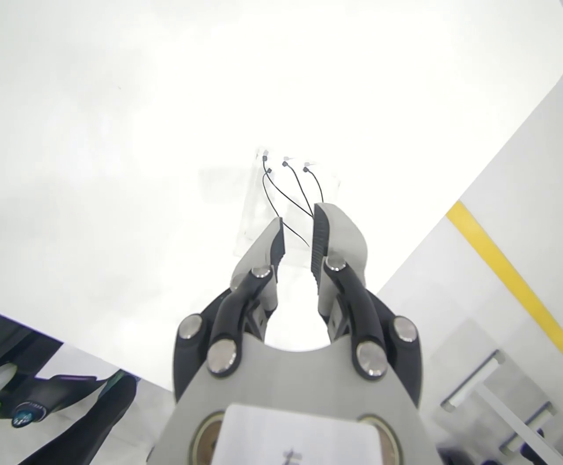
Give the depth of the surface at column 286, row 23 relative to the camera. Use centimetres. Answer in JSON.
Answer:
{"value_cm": 17.2}
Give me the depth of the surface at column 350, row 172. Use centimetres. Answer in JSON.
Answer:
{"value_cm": 20.4}
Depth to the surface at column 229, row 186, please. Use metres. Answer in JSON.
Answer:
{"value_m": 0.189}
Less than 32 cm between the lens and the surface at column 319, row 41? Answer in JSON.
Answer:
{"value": true}
